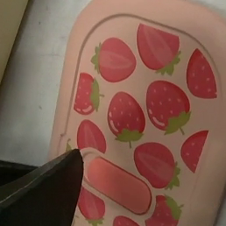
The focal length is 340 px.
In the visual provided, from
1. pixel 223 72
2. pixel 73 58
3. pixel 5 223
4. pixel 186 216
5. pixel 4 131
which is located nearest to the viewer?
pixel 5 223

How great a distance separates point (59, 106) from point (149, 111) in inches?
2.41

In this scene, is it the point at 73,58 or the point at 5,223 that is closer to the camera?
the point at 5,223

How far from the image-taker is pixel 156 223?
6.53 inches

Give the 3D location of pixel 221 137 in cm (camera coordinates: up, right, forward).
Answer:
(-1.1, 4.6, 14.0)

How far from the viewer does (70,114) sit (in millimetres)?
192

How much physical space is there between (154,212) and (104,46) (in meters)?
0.08

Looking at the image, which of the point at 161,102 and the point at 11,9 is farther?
the point at 11,9

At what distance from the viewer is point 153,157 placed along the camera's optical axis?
16.1 cm

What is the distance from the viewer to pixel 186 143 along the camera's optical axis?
0.15 m

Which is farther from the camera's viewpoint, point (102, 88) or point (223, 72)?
point (102, 88)

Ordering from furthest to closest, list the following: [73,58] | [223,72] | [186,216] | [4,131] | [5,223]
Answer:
[4,131]
[73,58]
[186,216]
[223,72]
[5,223]

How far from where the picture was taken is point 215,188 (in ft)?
0.48

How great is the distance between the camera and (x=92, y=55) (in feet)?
0.58

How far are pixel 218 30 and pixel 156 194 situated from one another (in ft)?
0.27

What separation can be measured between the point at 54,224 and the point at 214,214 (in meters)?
0.07

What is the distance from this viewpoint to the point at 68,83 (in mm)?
191

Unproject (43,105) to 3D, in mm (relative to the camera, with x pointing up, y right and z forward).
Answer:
(4, -41, 218)

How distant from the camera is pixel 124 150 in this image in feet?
0.56

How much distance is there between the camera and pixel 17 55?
0.738ft

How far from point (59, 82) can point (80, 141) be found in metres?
0.04

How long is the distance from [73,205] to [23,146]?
102mm

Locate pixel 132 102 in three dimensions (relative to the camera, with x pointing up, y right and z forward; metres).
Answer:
(0.005, 0.010, 0.164)
